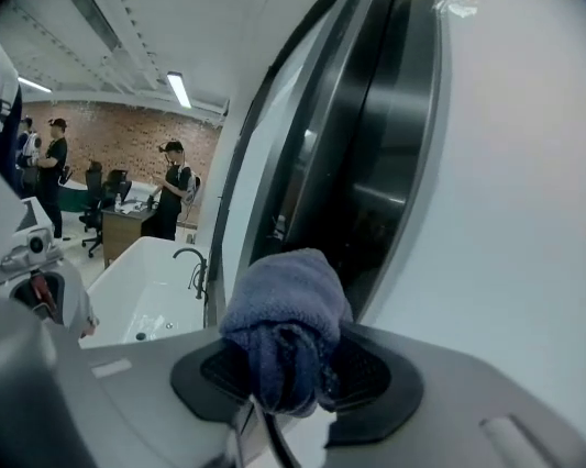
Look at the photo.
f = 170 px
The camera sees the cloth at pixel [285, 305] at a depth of 2.9 inches.
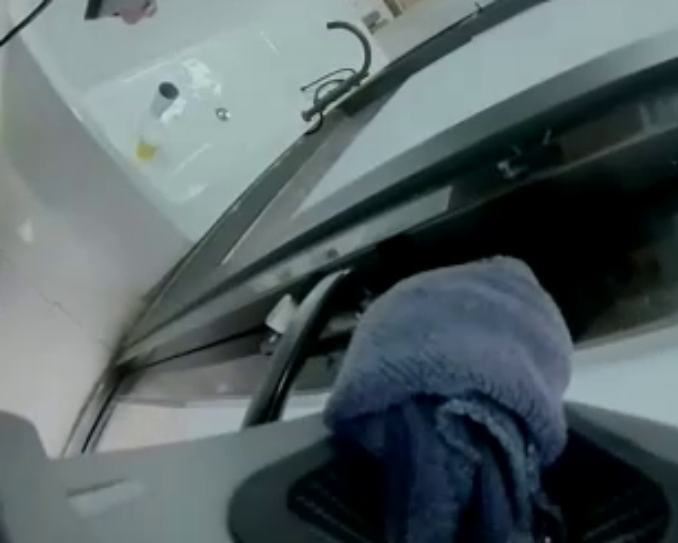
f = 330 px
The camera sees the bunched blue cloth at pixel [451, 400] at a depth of 2.9 inches.
